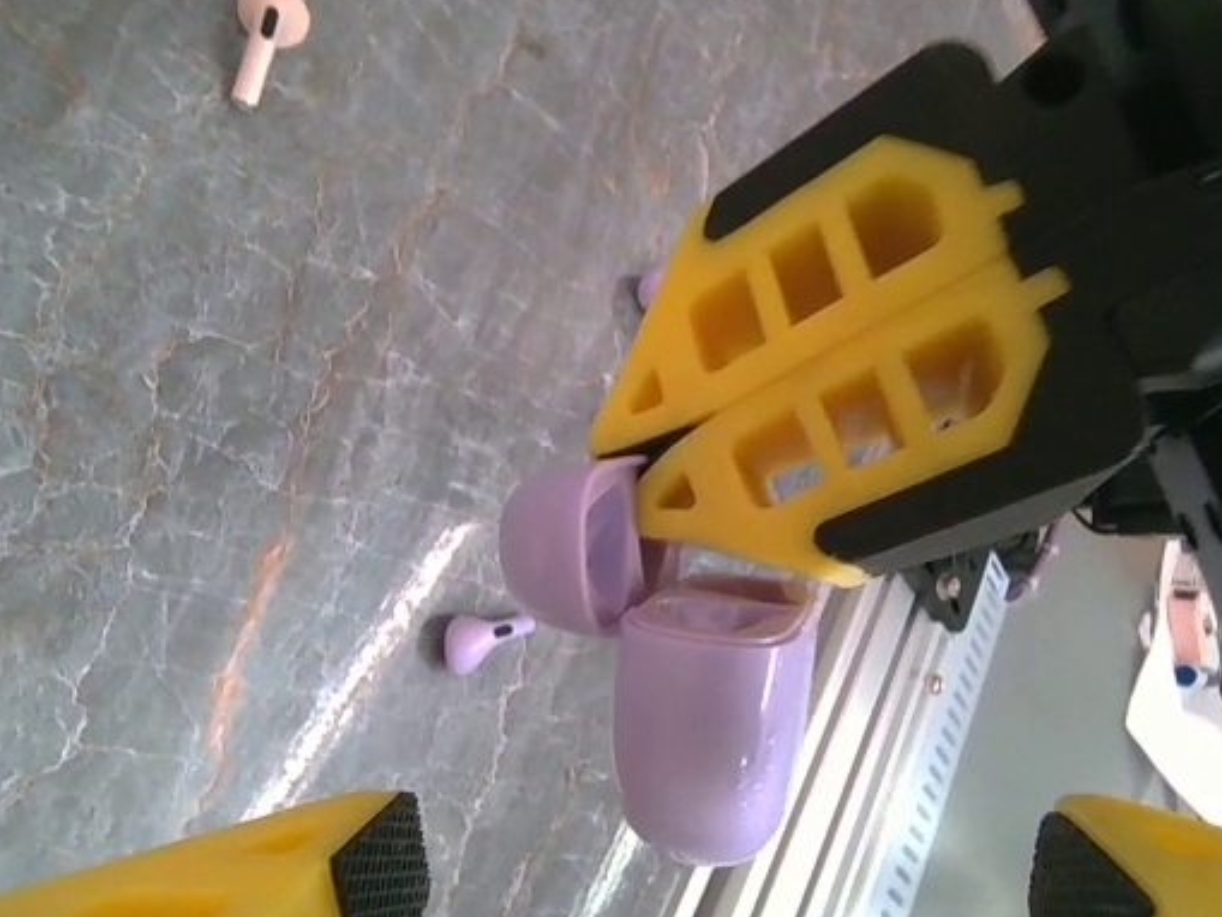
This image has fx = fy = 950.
[request] With the lilac charging case at pixel <714, 670> as the fixed target, is the pale pink earbud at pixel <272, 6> moved down or up in the image?
(A) up (B) down
[reply] (B) down
[request] In the frame, is the lilac charging case at pixel <714, 670> to the right or to the left of the pale pink earbud?
(A) left (B) right
[reply] (B) right
[request] How does the lilac charging case at pixel <714, 670> compare with the pale pink earbud in distance from the camera? Select closer or farther.
(A) closer (B) farther
[reply] (A) closer
